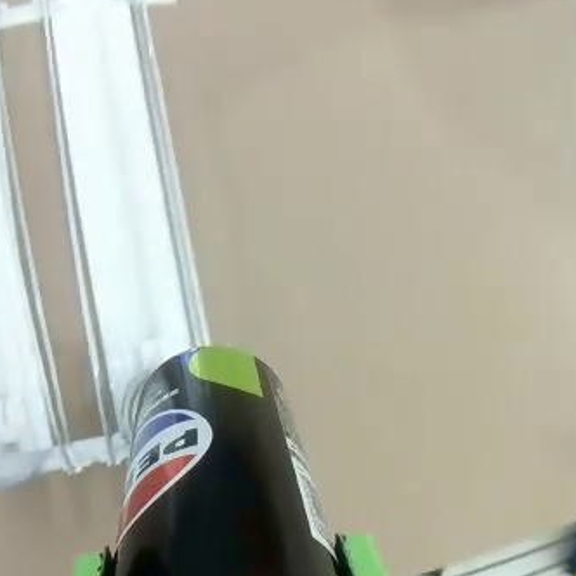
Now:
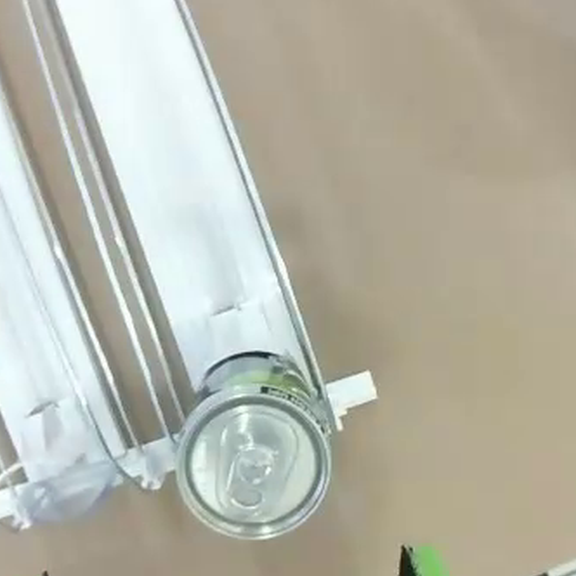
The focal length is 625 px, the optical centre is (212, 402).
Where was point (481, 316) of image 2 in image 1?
[335, 377]
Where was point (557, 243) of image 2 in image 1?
[399, 330]
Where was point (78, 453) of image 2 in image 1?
[15, 442]
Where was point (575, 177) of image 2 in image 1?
[418, 284]
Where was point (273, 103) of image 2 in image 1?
[205, 201]
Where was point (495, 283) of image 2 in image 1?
[348, 354]
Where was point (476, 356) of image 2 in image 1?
[329, 406]
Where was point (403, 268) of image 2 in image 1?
[281, 334]
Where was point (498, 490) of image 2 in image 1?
[340, 513]
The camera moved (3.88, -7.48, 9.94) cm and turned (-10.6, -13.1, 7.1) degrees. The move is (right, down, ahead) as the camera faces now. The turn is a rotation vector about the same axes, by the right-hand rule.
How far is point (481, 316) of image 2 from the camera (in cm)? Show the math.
In image 1: (335, 377)
Lens distortion: too large to triangulate
Estimated depth ~ 34.2 cm
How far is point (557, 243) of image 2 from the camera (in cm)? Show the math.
In image 1: (399, 330)
Lens distortion: too large to triangulate
Estimated depth ~ 32.8 cm
